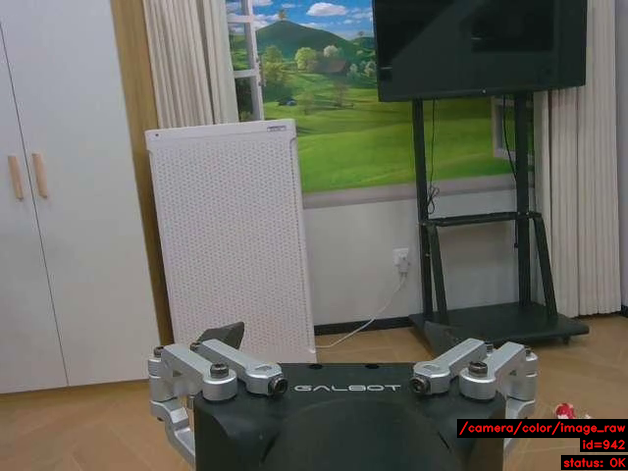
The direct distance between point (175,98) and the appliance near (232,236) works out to 78 cm.
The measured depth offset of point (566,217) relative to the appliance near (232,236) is 43 cm.
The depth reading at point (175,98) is 178 cm.
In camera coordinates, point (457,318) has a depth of 194 cm.
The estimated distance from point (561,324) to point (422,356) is 66 cm.
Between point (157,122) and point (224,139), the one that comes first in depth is point (224,139).
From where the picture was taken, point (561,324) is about 176 cm away.
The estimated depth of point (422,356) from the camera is 177 cm.
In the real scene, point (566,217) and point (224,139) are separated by 170 cm, point to point.
